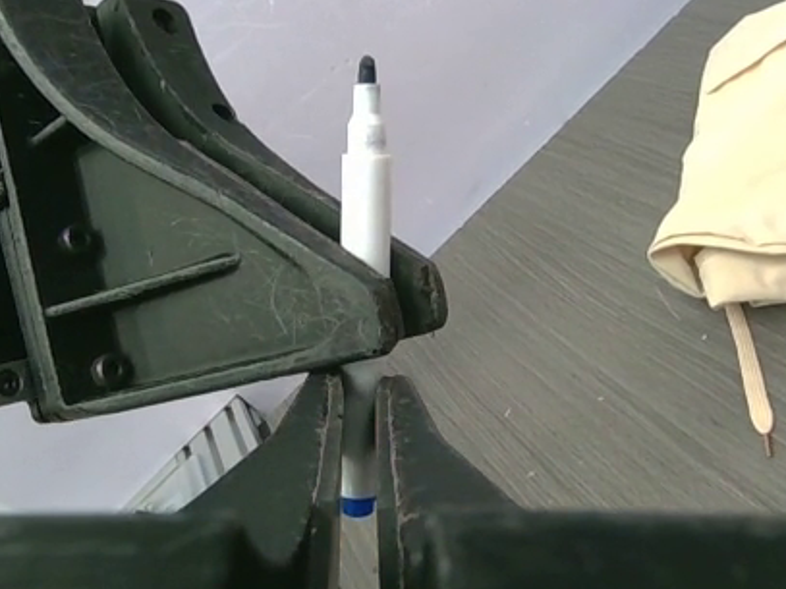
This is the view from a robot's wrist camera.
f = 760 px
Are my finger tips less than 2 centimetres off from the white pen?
no

